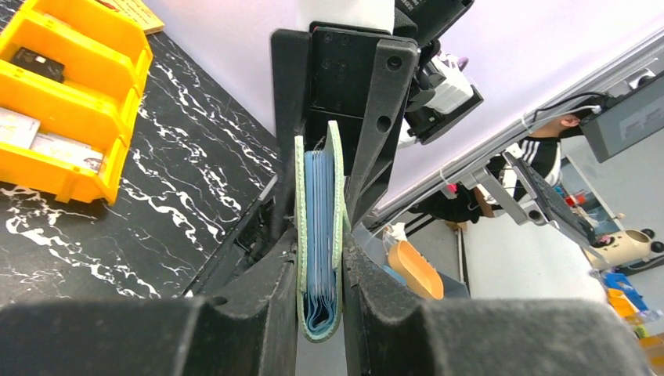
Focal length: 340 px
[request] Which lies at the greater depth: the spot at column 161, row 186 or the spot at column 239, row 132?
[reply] The spot at column 239, row 132
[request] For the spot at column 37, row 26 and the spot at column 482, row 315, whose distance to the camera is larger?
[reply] The spot at column 37, row 26
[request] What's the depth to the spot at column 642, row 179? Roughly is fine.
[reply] Approximately 2806mm
